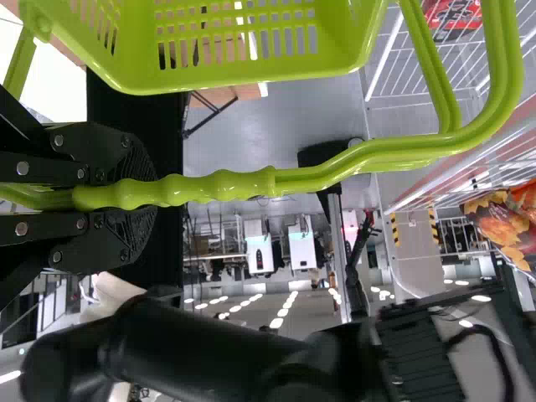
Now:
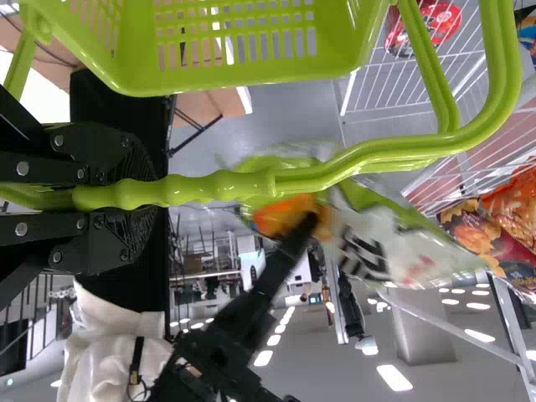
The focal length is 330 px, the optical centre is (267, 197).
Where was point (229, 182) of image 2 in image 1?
moved
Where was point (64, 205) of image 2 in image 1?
on the gripper
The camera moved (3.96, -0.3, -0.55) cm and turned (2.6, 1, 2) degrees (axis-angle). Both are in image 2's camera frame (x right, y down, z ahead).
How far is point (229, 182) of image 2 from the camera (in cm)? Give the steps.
In image 1: it moved, so can't triangulate
Depth by eye ≈ 14.4 cm
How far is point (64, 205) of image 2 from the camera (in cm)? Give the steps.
In image 1: it moves with the camera, so can't triangulate
Depth by eye ≈ 13.8 cm
